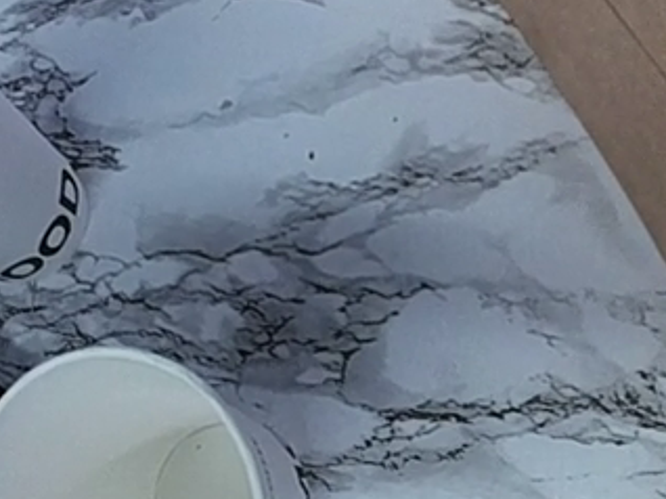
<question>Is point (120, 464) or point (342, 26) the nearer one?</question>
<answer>point (120, 464)</answer>
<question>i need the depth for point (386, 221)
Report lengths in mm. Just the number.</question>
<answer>290</answer>
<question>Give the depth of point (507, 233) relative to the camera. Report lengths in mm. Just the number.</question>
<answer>279</answer>
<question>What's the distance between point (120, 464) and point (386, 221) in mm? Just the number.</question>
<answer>139</answer>
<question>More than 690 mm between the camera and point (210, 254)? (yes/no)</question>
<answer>no</answer>
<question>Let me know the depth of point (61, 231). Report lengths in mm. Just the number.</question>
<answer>292</answer>
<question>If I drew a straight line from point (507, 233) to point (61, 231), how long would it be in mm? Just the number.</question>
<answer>184</answer>
